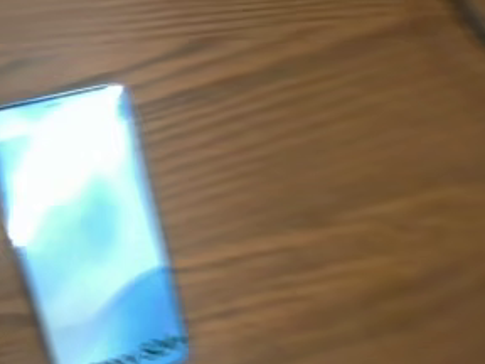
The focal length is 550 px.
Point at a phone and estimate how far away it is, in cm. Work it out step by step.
Position in the image: (59, 139)
Endpoints: (19, 259), (159, 225)
Span in pixels = sqrt((159 - 19)**2 + (259 - 225)**2) = 144 px
Real span ~ 7.6 cm
Depth = focal length * real span / span in pixels = 550 * 7.6 / 144 = 29.0 cm
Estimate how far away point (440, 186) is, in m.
0.383
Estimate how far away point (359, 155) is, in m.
0.356
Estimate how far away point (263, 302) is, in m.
0.336
